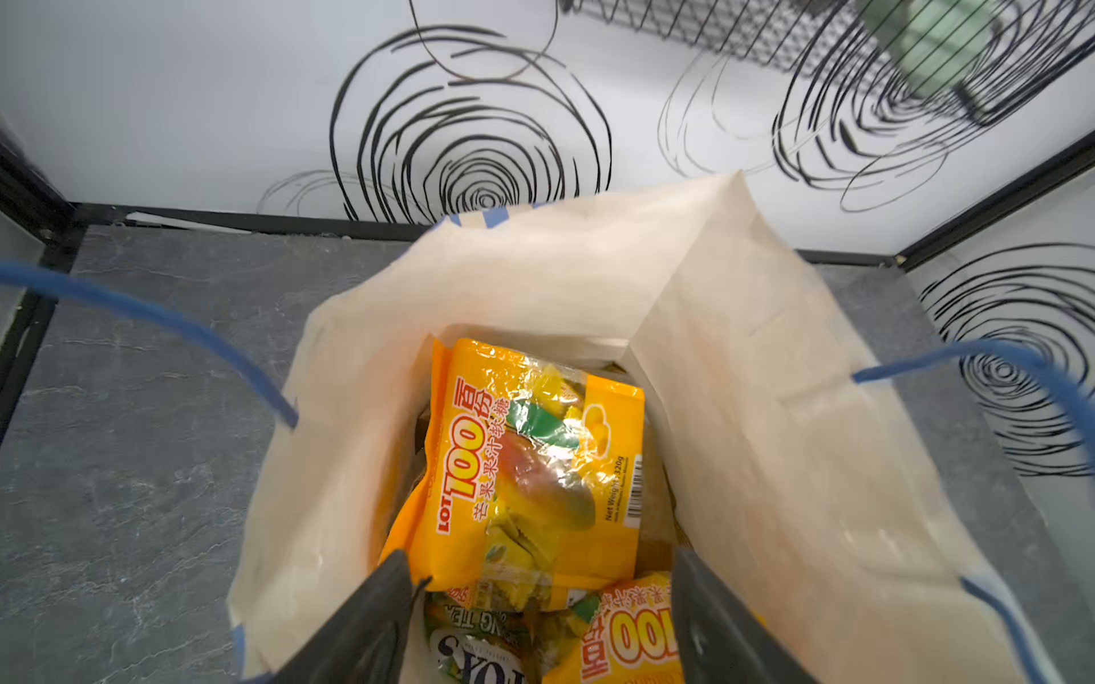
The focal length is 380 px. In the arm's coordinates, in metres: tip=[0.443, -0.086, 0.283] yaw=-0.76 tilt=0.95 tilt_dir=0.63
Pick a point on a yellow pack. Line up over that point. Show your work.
Yellow pack: pixel (519, 516)
Where the gripper would land: (478, 559)
Gap right in the picture ≈ 0.025 m
Gap up in the picture ≈ 0.022 m
Picture right, in the arm's axes = (cos(yaw), sin(yaw)) = (cos(-0.76), sin(-0.76)) = (0.725, -0.689)
Picture up, in the arm's axes = (-sin(yaw), cos(yaw)) = (0.689, 0.725)
Move = gap right * picture right + gap up * picture up = 0.025 * (0.725, -0.689) + 0.022 * (0.689, 0.725) = (0.033, -0.001) m
New position = tip + move = (0.443, -0.086) + (0.033, -0.001) = (0.476, -0.087) m
Distance to move = sqrt(0.033^2 + (-0.001)^2) = 0.033 m
Lined up to begin with (within 0.02 m)? 0.033 >= 0.02, so no
